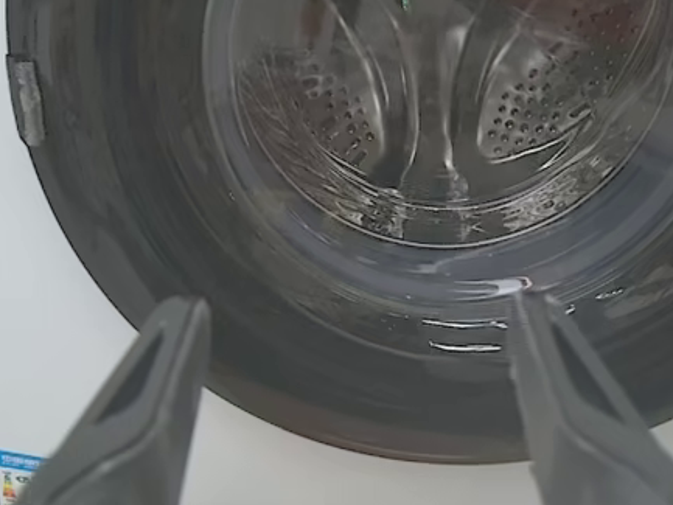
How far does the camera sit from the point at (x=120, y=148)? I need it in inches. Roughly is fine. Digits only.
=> 17
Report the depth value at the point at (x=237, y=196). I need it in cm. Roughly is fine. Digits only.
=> 48
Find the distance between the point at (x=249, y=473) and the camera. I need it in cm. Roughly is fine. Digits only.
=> 57
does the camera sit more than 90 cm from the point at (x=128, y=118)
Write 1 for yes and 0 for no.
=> 0
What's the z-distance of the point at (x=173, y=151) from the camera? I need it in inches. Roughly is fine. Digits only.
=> 17
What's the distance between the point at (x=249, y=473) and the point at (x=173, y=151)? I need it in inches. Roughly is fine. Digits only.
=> 10
